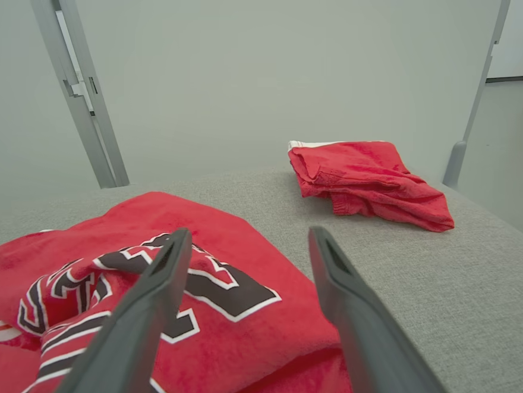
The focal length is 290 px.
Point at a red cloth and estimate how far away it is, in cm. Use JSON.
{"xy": [354, 173], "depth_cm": 29.6}
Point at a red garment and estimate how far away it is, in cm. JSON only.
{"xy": [248, 371], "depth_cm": 14.6}
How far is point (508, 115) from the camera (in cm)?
220.8
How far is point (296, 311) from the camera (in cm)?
15.5
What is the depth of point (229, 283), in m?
0.160
